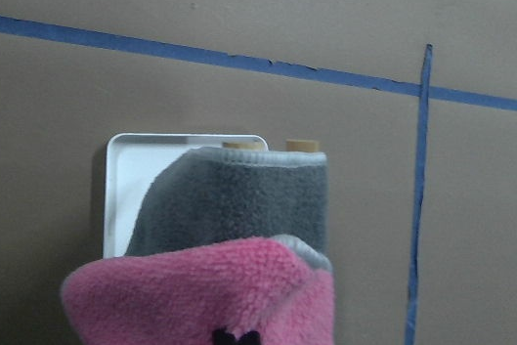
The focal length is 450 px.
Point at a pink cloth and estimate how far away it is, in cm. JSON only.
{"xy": [122, 315], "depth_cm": 16.3}
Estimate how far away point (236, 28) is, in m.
0.315
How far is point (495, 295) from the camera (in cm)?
37.4
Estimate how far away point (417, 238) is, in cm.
35.2
